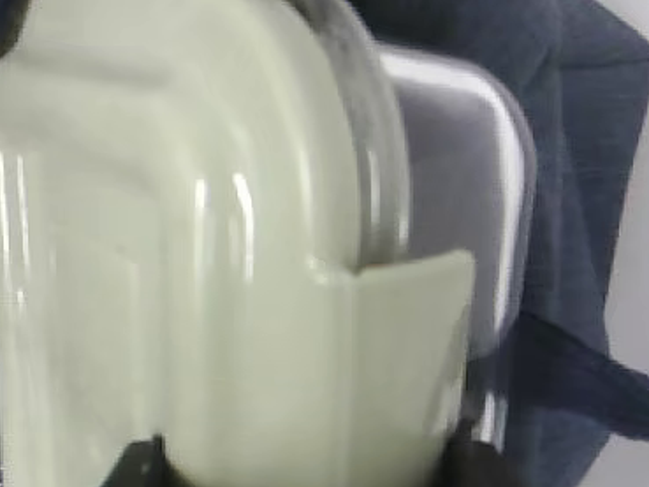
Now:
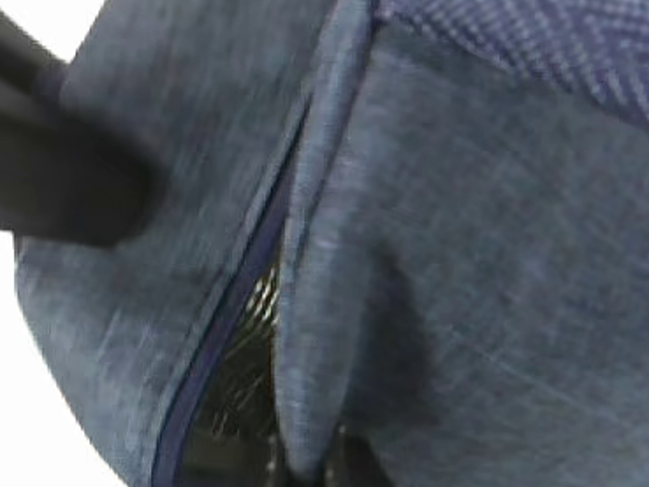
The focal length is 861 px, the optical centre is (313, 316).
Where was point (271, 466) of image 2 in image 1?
on the gripper
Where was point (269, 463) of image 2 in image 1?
on the gripper
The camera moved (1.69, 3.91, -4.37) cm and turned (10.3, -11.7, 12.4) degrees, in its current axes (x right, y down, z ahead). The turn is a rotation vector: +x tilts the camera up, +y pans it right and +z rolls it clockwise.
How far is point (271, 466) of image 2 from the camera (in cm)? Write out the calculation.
In image 1: it moves with the camera, so can't triangulate
Depth by eye ≈ 10.6 cm
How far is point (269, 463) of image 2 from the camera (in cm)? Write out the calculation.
In image 1: it moves with the camera, so can't triangulate
Depth by eye ≈ 10.7 cm
